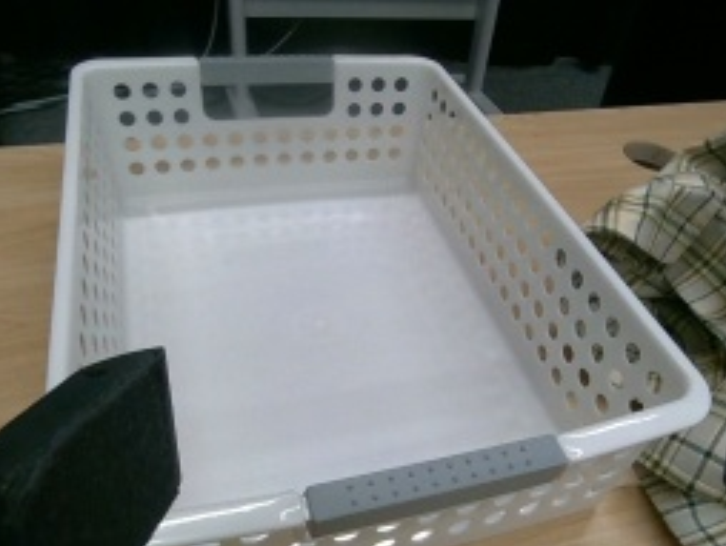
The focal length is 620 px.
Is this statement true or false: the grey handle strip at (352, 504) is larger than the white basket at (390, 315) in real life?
false
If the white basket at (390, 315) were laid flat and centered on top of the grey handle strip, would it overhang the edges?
yes
